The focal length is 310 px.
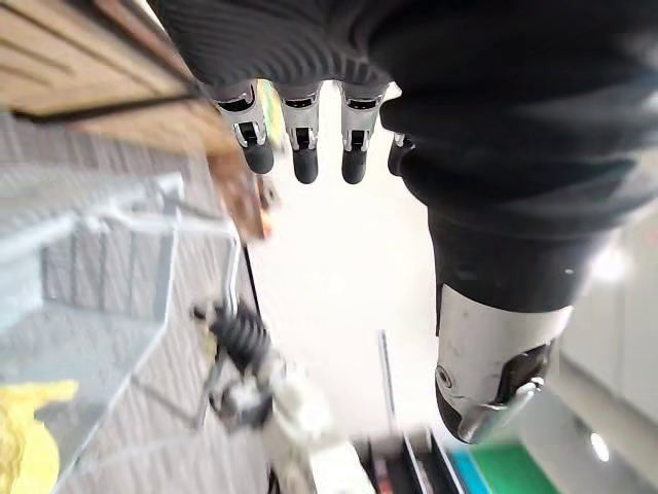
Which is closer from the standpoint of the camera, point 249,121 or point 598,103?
point 598,103

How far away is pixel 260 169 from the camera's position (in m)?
0.174

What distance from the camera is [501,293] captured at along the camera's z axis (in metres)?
0.073

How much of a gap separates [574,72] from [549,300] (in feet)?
0.153

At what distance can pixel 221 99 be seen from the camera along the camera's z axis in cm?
11.0

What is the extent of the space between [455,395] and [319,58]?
0.103 m

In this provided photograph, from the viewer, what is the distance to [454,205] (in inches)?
2.48

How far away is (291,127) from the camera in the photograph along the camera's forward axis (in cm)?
16.4

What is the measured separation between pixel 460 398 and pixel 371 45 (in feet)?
0.320

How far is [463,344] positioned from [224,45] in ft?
0.321

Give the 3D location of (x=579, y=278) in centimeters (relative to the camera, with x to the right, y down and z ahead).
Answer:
(5.2, 0.5, 6.7)

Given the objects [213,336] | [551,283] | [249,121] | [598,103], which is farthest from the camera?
[213,336]

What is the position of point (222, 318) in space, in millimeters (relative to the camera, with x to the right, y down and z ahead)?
(-131, 70, 354)

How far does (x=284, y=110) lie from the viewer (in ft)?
0.509

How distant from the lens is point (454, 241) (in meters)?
0.073

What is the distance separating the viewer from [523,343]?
7.8 cm

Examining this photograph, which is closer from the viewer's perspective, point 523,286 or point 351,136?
point 523,286

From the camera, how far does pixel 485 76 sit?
1.90 inches

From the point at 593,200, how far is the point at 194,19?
0.284 feet

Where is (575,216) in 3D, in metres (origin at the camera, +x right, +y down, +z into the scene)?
(0.042, -0.007, 0.055)

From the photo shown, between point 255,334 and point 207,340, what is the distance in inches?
2.22

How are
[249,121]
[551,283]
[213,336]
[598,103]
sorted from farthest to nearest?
[213,336], [249,121], [551,283], [598,103]

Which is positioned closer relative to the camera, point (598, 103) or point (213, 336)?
point (598, 103)
